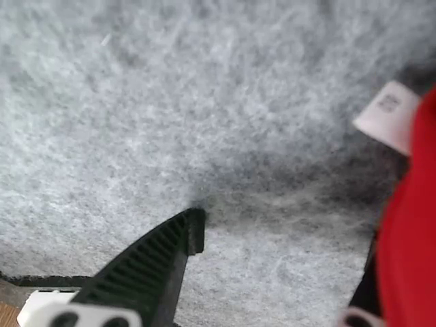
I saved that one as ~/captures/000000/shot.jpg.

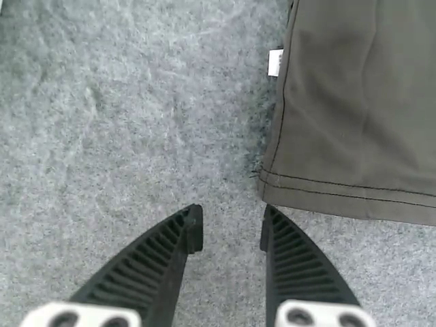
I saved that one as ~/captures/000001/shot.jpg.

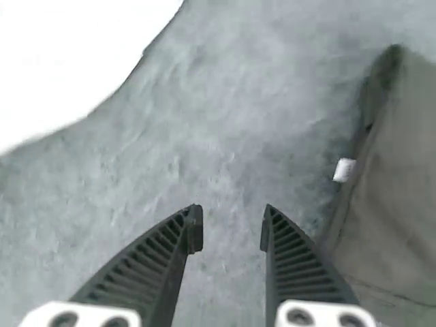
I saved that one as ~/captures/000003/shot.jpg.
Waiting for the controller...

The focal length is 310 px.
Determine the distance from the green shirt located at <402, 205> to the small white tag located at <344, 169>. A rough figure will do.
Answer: 4 cm
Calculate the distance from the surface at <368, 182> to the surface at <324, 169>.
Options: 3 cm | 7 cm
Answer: 3 cm
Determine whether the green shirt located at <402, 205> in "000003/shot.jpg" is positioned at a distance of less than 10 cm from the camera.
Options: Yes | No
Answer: No
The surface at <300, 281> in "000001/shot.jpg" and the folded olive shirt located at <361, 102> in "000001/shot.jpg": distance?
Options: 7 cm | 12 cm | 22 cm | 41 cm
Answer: 12 cm
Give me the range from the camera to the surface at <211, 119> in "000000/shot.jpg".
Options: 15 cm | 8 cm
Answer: 8 cm
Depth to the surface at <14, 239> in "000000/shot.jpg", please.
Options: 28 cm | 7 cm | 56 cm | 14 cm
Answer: 14 cm
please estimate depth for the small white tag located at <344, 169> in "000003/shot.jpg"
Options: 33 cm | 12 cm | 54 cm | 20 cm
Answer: 20 cm
